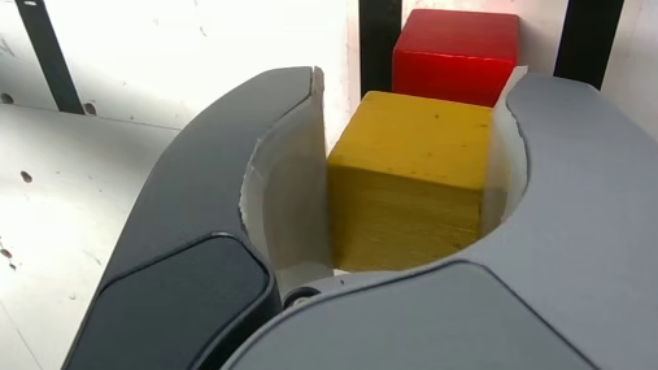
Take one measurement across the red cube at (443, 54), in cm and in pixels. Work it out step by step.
True size ≈ 3.9 cm
Opposite edges: (395, 50), (515, 61)
Apparent size = sqrt((515 - 395)^2 + (61 - 50)^2) = 121 px
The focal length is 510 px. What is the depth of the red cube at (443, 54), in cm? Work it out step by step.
Depth = focal length * true size / apparent size = 510 * 3.9 / 121 = 16.4 cm
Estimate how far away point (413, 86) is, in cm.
17.6
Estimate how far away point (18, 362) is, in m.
0.556
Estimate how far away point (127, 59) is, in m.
0.266
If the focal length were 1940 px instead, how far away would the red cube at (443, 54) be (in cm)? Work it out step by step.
Depth = focal length * true size / apparent size = 1940 * 3.9 / 121 = 62.5 cm
